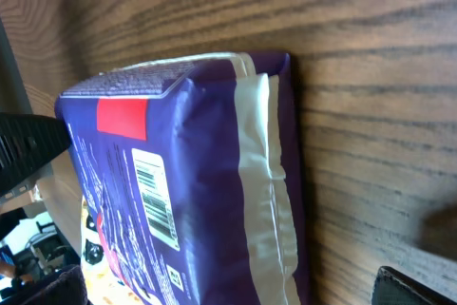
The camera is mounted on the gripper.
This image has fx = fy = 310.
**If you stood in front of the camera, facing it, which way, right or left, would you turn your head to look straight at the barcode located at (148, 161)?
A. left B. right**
B

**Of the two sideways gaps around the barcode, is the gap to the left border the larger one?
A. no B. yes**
A

